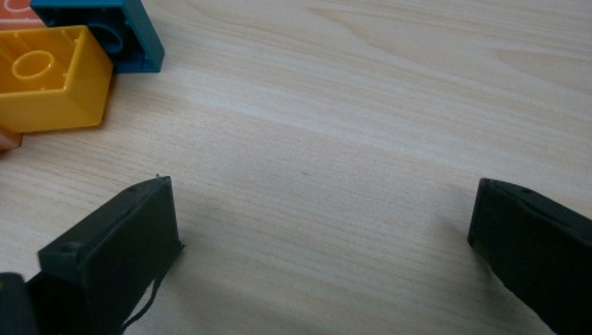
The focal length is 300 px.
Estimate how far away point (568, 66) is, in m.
0.13
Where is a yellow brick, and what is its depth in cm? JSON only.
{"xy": [48, 77], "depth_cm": 10.0}
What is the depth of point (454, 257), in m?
0.09
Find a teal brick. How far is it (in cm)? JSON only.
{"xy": [105, 32], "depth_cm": 11.5}
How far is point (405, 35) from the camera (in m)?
0.14
